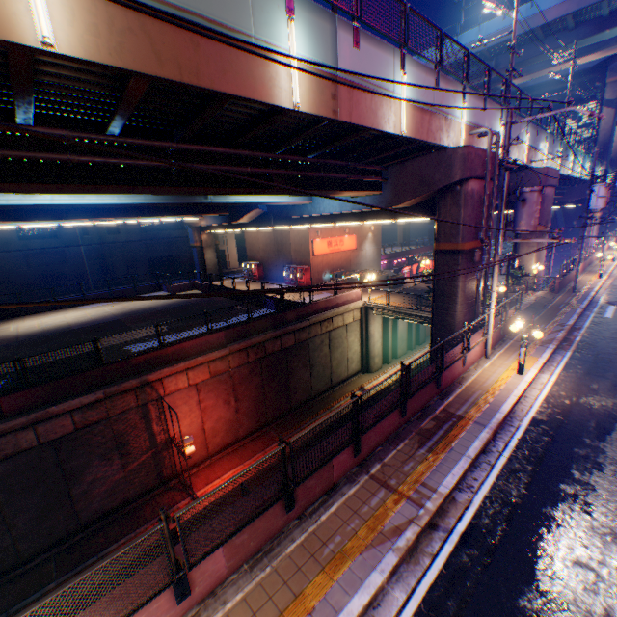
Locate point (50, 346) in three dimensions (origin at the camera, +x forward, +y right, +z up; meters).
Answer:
(19.27, -16.10, -2.38)

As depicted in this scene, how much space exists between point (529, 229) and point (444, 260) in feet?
13.8

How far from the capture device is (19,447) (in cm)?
1176

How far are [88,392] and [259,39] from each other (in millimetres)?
14031

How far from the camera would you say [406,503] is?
7.25 meters

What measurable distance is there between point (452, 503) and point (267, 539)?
4405 mm

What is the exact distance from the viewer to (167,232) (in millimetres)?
44875

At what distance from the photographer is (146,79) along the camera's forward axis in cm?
585

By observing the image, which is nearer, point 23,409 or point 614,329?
point 23,409

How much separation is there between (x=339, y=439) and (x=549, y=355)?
1227 cm

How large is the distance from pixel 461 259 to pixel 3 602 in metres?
23.0

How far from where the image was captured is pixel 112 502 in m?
14.4

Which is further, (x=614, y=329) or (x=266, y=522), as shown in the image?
(x=614, y=329)

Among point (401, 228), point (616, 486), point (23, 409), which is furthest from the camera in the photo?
point (401, 228)

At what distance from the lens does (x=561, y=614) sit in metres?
5.25

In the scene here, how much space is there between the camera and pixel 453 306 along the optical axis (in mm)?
15695

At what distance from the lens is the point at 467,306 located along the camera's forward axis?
1609 centimetres

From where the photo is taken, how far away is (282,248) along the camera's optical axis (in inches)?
1351

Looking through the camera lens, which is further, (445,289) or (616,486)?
(445,289)

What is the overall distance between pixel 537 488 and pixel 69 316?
32.4 metres

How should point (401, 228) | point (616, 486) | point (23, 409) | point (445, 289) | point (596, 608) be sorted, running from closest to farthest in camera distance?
point (596, 608), point (616, 486), point (23, 409), point (445, 289), point (401, 228)

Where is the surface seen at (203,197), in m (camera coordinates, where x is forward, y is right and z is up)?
(15.55, -5.27, 5.61)

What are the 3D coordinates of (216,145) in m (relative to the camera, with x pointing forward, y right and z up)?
(10.17, -3.04, 5.39)
